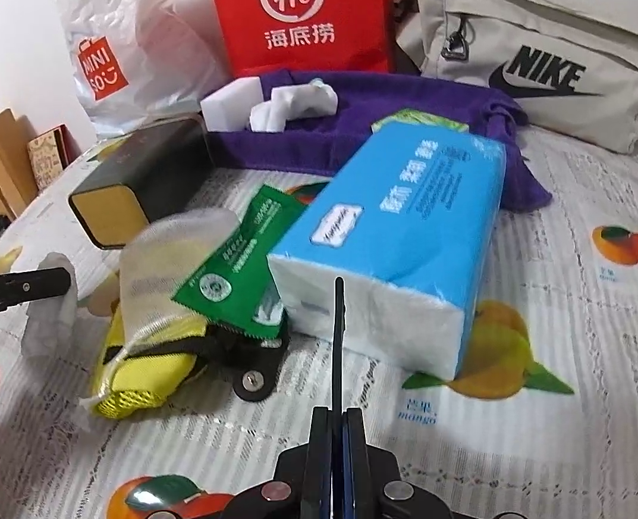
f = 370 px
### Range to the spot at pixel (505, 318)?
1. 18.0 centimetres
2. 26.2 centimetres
1

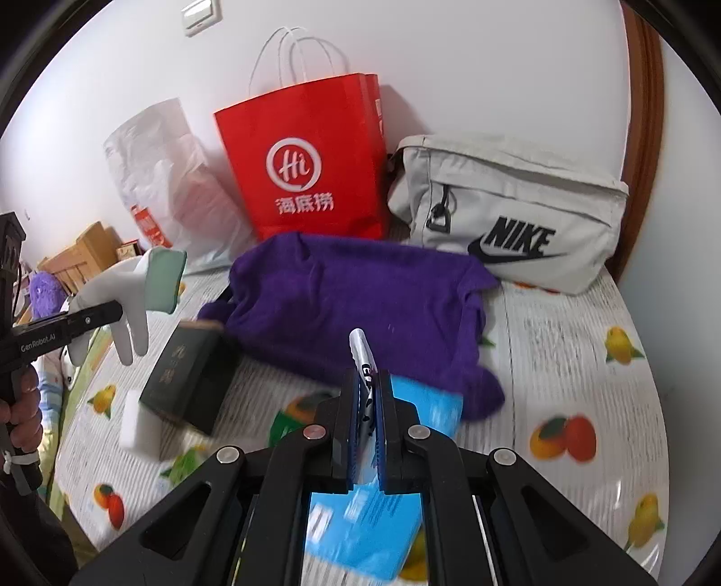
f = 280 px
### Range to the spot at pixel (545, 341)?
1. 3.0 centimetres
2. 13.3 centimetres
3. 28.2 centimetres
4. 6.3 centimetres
3

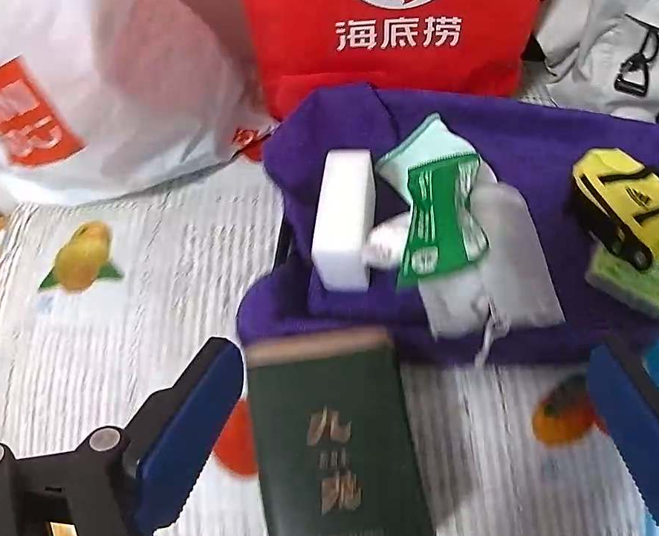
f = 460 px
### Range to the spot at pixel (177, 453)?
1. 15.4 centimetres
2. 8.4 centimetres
2

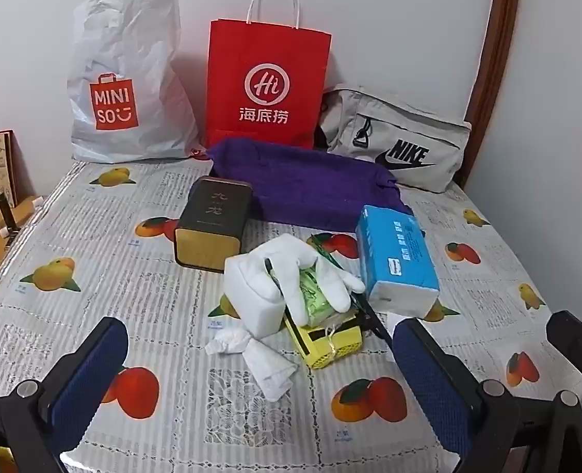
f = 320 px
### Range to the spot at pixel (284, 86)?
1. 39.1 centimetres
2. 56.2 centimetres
2

